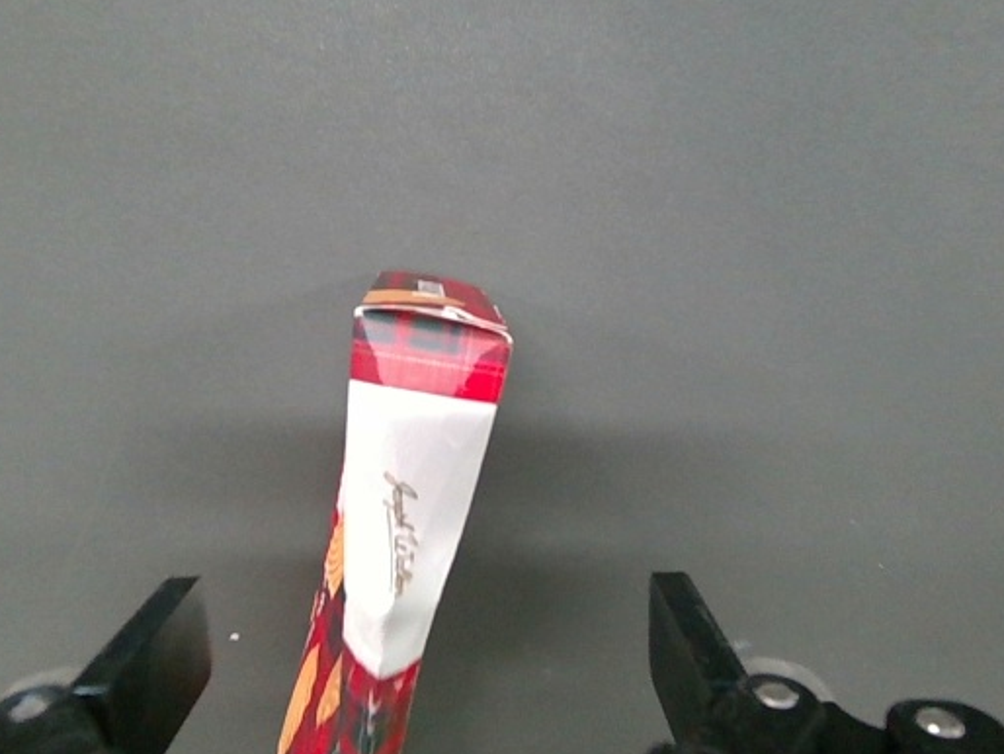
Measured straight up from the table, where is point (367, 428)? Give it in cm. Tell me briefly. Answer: It's 10.2 centimetres up.
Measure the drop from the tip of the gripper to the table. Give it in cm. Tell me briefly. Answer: I'd estimate 13.6 centimetres.
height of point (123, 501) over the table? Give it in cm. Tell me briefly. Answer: Its height is 0.0 centimetres.
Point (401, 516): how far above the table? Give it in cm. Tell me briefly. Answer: Its height is 10.6 centimetres.
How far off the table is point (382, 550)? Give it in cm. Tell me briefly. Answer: Its height is 10.6 centimetres.
